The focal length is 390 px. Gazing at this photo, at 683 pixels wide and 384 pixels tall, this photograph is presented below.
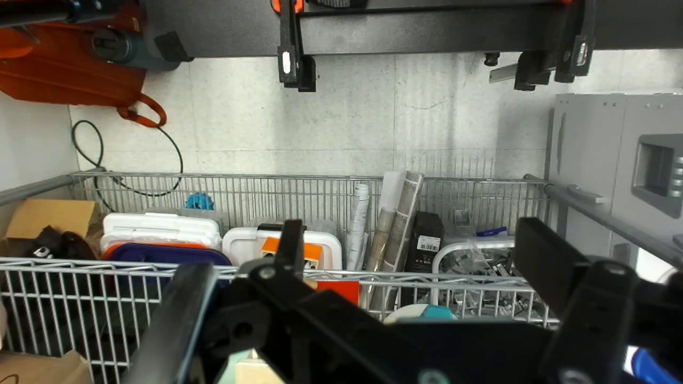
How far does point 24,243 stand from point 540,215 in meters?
1.339

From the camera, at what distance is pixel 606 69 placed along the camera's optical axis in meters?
1.071

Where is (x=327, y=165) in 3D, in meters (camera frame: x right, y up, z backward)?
(-0.039, 0.082, -1.198)

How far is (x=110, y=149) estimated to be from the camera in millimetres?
1248

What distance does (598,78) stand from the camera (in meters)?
1.078

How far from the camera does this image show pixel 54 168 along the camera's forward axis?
1.167 meters

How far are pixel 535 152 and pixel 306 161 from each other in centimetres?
67.5

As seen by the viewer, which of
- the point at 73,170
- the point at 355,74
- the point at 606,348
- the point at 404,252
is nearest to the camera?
the point at 606,348

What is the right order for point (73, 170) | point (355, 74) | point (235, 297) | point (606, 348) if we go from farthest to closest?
point (73, 170), point (355, 74), point (235, 297), point (606, 348)

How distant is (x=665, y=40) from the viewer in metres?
0.369

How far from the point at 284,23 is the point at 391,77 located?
80.5 cm

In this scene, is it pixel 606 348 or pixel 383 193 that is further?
pixel 383 193

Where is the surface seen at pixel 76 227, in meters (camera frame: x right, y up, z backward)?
(-0.635, -0.086, -0.941)

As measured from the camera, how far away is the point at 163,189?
4.065 feet

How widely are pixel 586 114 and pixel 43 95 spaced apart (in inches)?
49.08

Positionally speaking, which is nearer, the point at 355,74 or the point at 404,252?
the point at 404,252

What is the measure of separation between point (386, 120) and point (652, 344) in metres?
1.068

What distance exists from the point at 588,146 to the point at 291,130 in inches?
30.42

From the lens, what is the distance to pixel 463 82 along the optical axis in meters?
1.107

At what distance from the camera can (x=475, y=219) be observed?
43.81 inches

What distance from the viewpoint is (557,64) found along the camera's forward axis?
0.357m

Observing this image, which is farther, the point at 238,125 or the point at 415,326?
the point at 238,125

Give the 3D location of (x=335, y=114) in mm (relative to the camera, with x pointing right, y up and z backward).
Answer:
(-14, 228, -1158)
